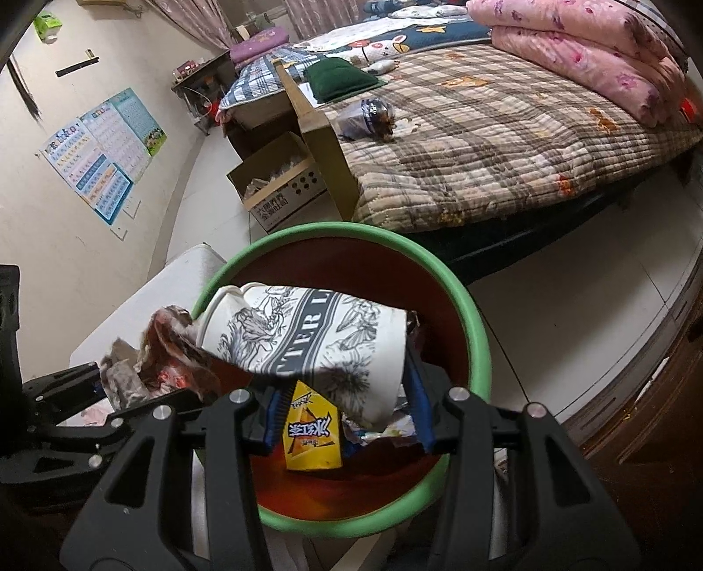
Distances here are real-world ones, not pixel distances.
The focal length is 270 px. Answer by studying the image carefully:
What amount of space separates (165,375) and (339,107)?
613mm

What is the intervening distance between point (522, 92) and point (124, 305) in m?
0.882

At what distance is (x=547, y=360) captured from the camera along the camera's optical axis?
48.5 centimetres

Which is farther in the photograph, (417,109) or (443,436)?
(417,109)

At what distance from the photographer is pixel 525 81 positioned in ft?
1.417

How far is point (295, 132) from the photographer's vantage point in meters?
0.915

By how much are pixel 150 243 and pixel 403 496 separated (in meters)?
1.549

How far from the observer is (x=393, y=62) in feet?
2.112

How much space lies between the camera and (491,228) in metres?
0.280

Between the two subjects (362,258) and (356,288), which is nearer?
(362,258)

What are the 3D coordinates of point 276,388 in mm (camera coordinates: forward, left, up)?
(83, 25, -38)

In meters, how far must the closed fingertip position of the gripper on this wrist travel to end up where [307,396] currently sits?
0.141

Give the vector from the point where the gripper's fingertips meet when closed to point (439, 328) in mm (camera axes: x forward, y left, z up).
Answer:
(88, -74, -8)

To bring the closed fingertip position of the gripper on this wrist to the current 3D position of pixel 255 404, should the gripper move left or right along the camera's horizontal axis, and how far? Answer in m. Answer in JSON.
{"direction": "left", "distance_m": 0.031}

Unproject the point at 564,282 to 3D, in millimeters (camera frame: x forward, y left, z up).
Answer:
(555, -574, -17)

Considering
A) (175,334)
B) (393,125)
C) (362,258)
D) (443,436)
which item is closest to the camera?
(443,436)

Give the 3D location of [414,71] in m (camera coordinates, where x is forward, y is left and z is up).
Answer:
(0.592, -0.184, 0.581)

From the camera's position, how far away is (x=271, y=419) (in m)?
0.072

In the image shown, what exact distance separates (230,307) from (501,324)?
24.94 inches

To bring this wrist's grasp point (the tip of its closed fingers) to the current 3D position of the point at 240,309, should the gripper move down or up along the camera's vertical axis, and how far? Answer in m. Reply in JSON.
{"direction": "up", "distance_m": 0.023}

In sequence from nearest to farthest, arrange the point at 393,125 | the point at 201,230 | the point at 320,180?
the point at 393,125
the point at 320,180
the point at 201,230

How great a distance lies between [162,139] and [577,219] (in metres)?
2.373

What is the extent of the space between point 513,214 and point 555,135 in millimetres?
206

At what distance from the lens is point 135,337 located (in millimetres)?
293

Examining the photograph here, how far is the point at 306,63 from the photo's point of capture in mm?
758

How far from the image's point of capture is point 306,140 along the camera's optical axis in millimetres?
211

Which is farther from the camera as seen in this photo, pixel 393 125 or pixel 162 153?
pixel 162 153
